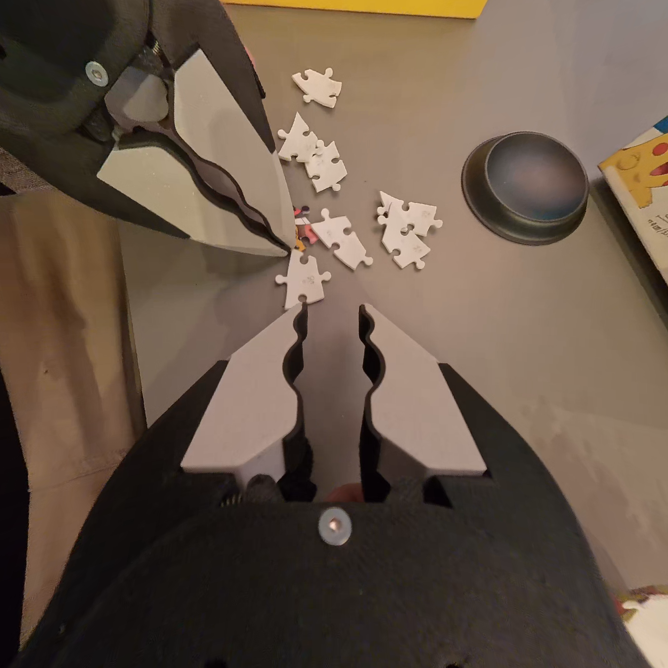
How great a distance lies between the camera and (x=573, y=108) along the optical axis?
0.223 meters

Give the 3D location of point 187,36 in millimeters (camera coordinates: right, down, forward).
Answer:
(-50, -102, 96)

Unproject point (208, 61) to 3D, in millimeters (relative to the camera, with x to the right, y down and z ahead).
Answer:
(-45, -99, 102)

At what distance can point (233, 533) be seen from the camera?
0.049 m

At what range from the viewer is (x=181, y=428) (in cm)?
7.1

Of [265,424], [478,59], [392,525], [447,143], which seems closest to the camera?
[392,525]

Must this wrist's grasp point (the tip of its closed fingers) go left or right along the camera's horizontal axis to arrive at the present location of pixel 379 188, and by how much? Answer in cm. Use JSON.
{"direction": "right", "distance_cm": 3.2}

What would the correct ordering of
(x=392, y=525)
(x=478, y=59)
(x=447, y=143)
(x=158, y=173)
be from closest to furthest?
(x=392, y=525)
(x=158, y=173)
(x=447, y=143)
(x=478, y=59)

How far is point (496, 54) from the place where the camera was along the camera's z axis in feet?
0.760

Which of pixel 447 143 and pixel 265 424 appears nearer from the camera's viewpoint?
pixel 265 424

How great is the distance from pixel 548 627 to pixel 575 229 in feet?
0.786

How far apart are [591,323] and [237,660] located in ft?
0.779

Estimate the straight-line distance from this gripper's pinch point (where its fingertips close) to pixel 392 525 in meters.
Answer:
0.114

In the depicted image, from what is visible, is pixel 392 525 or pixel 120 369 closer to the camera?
pixel 392 525

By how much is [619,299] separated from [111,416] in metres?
0.331

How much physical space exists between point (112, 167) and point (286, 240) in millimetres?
81

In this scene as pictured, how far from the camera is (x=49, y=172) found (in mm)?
106

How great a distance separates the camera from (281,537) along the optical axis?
48 millimetres

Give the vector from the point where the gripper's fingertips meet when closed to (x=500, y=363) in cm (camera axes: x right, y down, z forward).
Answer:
(10.3, 3.3, 2.1)

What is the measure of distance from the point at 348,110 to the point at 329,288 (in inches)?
5.63

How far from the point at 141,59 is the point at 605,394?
10.91 inches

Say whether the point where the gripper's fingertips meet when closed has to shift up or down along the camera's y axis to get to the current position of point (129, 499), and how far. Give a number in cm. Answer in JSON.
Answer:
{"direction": "down", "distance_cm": 4.8}

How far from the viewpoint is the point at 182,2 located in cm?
9.0

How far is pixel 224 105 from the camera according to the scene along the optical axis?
112mm

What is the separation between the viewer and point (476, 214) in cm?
19.5

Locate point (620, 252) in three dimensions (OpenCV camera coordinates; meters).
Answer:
(0.200, -0.057, 0.196)

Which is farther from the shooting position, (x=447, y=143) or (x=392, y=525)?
(x=447, y=143)
